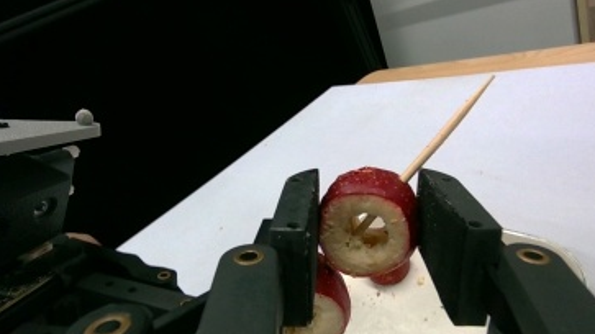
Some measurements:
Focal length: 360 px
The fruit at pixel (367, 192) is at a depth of 84 mm.
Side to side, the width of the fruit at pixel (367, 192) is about 22 mm.
